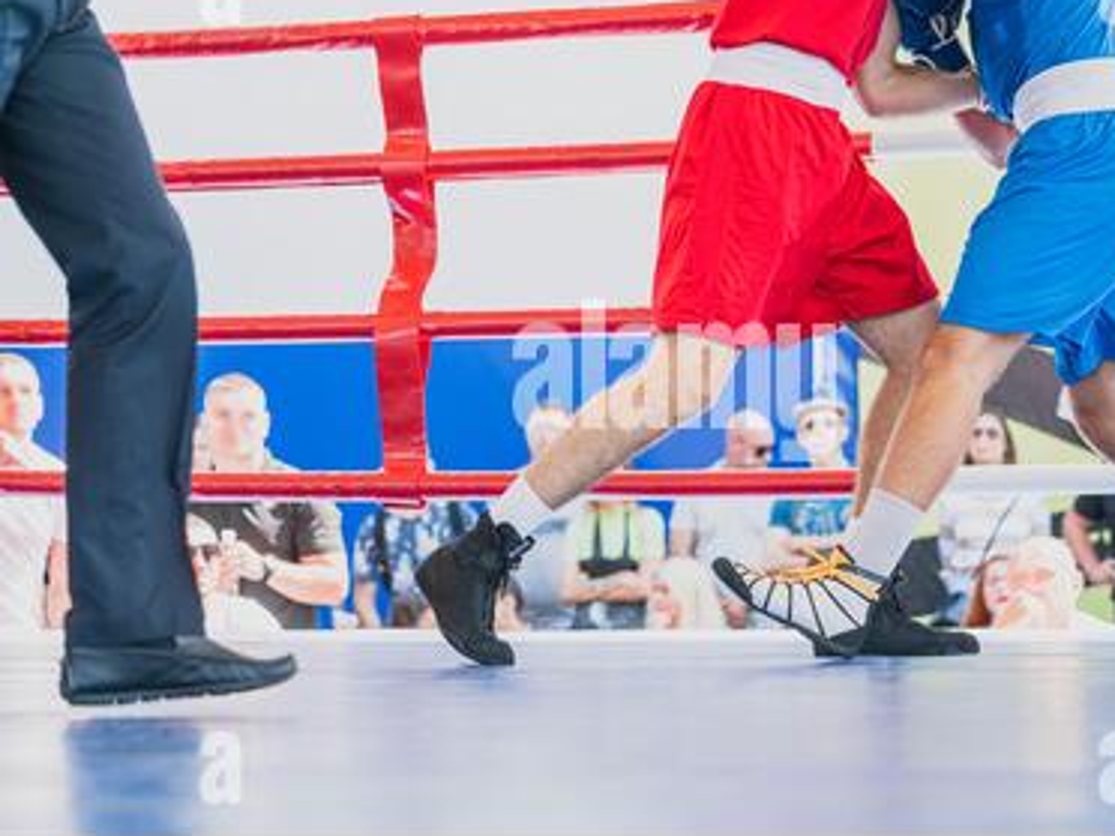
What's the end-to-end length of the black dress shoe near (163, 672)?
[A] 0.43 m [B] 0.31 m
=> [B]
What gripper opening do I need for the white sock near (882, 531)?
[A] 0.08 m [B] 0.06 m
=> [A]
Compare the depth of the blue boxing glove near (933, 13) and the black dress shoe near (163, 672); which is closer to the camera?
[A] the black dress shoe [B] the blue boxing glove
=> [A]
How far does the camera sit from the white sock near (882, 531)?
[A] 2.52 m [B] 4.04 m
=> [B]
